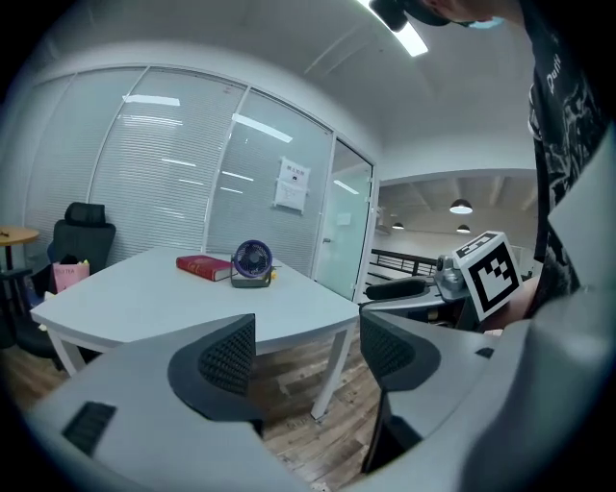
Q: Camera-to-surface at (189, 161) range?
A: The camera depth at the surface at (189, 161) is 0.86m.
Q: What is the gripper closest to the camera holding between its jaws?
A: It isn't holding anything between its jaws.
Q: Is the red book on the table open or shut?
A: The red book is shut.
Q: Range to the fan near (253, 261)?
A: The fan near (253, 261) appears at a camera distance of 0.56m.
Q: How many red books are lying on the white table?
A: There is one red book on the white table.
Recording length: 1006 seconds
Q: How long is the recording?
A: 1006 seconds
Q: Can you estimate how far the surface at (291, 127) is from the fan near (253, 261)?
A: Taking depth into account, the fan near (253, 261) and the surface at (291, 127) are 1.52m apart.
Q: distance from camera to the surface at (302, 193)?
A: Along the camera's viewing axis, the surface at (302, 193) is 1.47m out.
